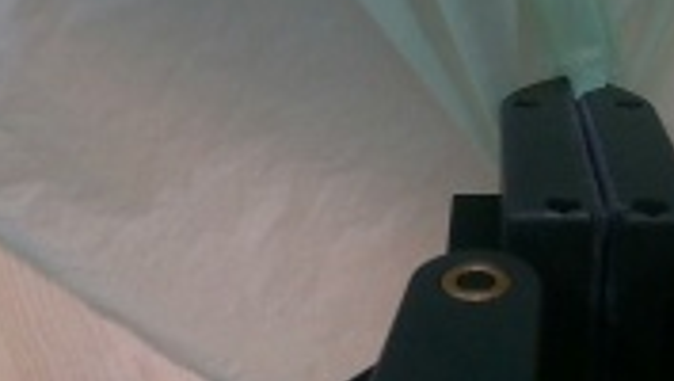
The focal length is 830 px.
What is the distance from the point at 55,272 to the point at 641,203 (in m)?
0.206

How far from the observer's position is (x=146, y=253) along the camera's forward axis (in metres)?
0.234

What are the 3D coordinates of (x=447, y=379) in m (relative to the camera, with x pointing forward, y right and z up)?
(0.061, 0.008, -0.014)

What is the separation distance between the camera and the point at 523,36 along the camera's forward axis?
12.4 cm

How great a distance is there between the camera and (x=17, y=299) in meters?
0.258

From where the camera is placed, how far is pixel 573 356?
0.080m

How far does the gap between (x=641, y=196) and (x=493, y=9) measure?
0.175 feet

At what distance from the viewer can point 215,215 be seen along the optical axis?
0.749 feet

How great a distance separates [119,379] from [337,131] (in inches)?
3.55

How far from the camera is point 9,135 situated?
0.808ft

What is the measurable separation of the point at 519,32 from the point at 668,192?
5.2 centimetres

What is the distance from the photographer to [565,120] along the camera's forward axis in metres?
0.096

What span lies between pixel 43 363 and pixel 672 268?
21.0 cm

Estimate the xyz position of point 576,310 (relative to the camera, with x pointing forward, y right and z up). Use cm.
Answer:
(7.9, 2.3, -1.2)

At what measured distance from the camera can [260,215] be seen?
0.737ft

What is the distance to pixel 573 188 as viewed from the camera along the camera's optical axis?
0.266ft

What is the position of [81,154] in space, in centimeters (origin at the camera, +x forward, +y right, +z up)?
(24.0, -6.7, 1.1)
